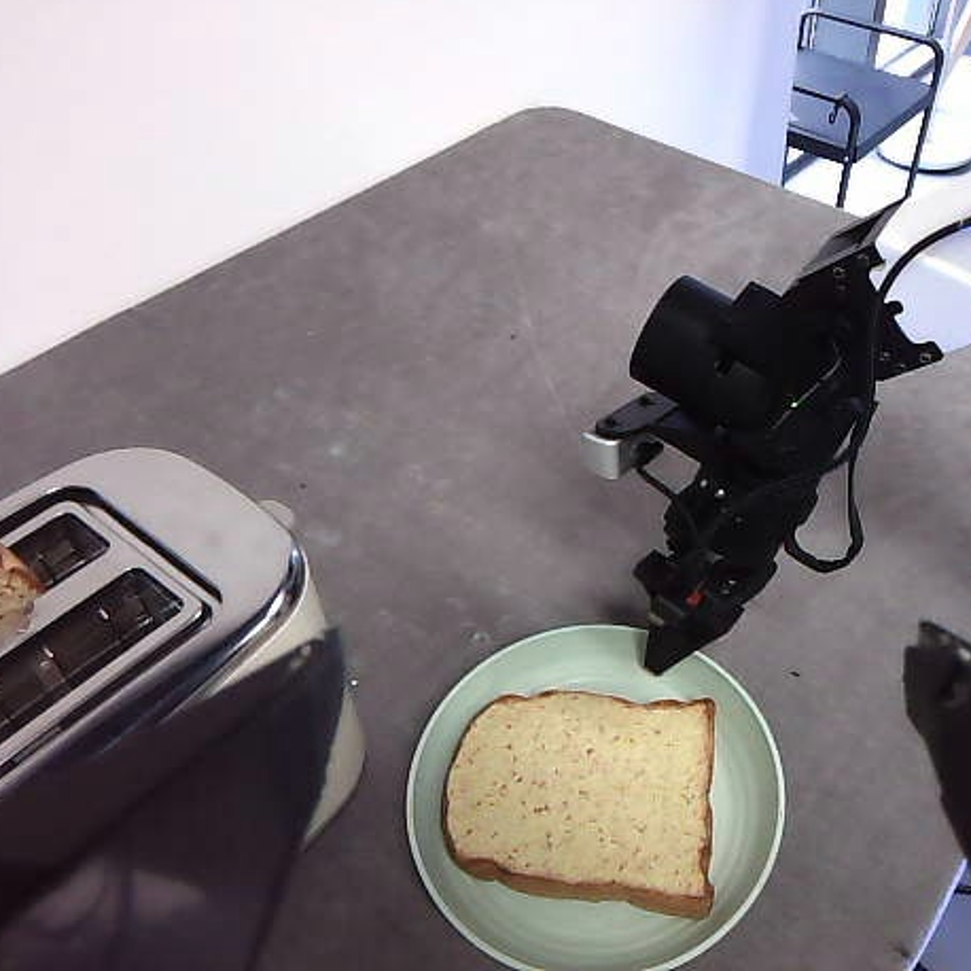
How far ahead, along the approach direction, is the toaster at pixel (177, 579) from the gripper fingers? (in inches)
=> That'd be 10.1 in.
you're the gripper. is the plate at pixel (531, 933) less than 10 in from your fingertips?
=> nope
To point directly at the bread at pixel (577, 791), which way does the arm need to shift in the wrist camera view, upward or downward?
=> Camera frame says down.
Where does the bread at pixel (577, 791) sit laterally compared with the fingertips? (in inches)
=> Estimate: 1.1 in to the left.
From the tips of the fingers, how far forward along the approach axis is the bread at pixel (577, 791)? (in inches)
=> 12.2 in or so.
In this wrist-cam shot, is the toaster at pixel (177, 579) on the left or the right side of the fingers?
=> It's left for the toaster at pixel (177, 579).
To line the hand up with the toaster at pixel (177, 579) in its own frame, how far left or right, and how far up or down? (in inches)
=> Move the gripper 7.6 in to the left and 4.7 in down.
